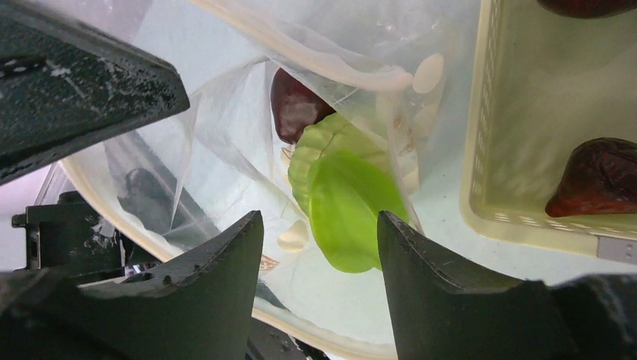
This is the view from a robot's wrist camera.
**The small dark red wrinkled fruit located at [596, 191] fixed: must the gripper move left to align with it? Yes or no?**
No.

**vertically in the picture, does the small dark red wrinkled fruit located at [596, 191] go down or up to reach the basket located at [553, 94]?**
up

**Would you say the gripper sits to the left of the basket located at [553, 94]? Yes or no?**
Yes.

